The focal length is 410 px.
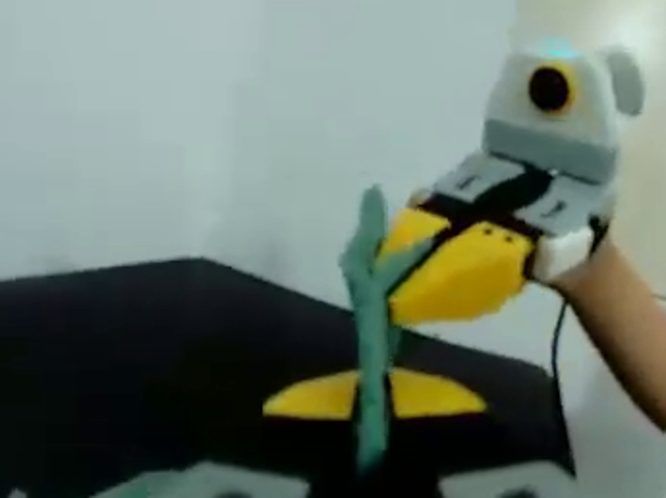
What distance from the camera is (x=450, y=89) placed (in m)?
0.606

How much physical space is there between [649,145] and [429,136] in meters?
0.375

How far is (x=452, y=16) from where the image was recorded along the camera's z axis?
58.7cm

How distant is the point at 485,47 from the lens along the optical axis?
0.574 m

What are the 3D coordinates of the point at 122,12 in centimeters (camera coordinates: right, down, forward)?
(-32.1, -32.4, 46.0)

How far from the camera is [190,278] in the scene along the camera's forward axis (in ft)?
2.209

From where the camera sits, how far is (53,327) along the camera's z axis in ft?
1.241

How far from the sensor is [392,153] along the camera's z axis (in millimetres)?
657

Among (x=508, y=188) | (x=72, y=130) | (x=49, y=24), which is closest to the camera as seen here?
(x=508, y=188)

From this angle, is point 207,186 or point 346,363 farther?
point 207,186

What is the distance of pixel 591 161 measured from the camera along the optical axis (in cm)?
17.0

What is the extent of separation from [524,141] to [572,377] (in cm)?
55.2

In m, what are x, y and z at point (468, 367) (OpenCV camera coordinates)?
(0.188, 0.177, 0.546)

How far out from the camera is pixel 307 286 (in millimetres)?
744

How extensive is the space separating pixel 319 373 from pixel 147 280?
32.3 centimetres

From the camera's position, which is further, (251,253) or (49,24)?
(251,253)

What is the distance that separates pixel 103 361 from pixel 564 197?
1.384 feet
